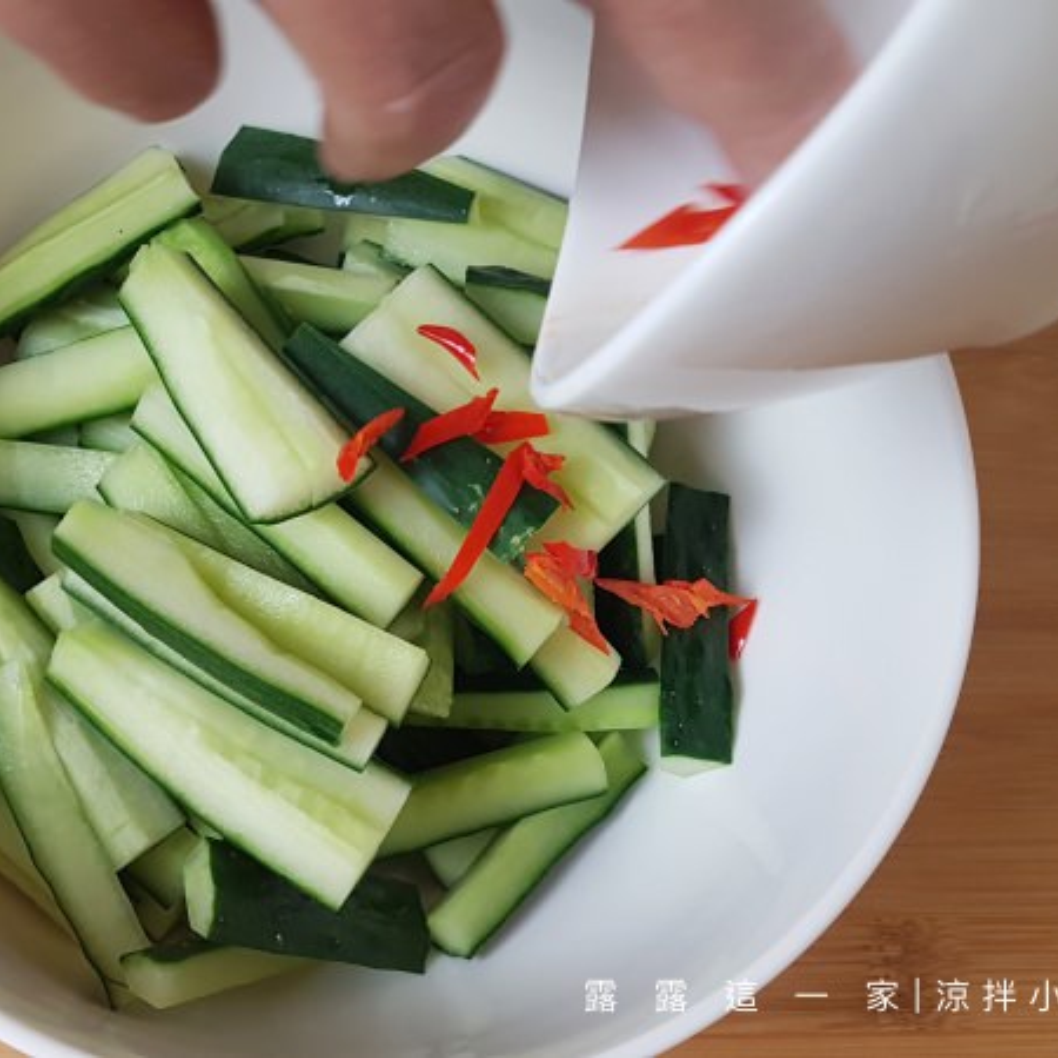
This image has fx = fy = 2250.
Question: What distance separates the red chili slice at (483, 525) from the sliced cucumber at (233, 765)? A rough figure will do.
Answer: Estimated: 5 centimeters.

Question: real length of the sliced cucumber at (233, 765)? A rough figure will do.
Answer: Around 5 centimeters long.

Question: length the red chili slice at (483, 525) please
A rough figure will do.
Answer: I make the red chili slice at (483, 525) about 3 centimeters.

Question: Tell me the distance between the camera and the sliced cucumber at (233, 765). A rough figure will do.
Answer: The camera is 31 centimeters from the sliced cucumber at (233, 765).

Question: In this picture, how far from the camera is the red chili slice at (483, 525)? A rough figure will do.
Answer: 31 centimeters or so.

